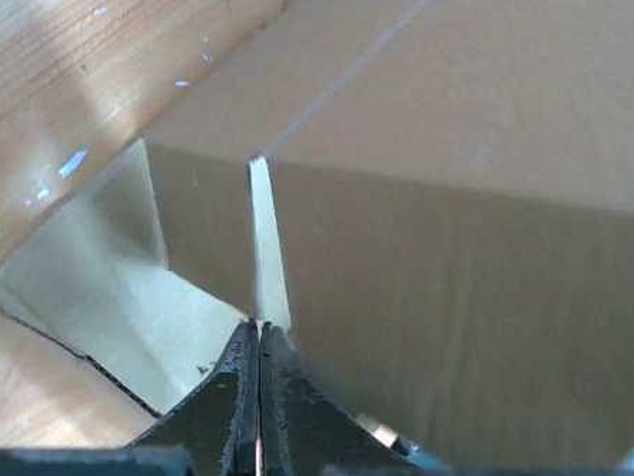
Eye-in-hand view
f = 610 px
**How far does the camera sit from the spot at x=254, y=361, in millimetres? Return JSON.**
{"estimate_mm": 113}

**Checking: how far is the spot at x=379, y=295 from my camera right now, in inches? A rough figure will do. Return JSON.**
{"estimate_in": 4}

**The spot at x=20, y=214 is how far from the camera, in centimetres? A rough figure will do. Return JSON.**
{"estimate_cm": 14}

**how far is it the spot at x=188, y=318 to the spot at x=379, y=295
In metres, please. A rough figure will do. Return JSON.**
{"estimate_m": 0.09}

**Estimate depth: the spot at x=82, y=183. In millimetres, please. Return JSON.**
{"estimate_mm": 154}

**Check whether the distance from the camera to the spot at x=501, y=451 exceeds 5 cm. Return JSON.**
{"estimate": true}

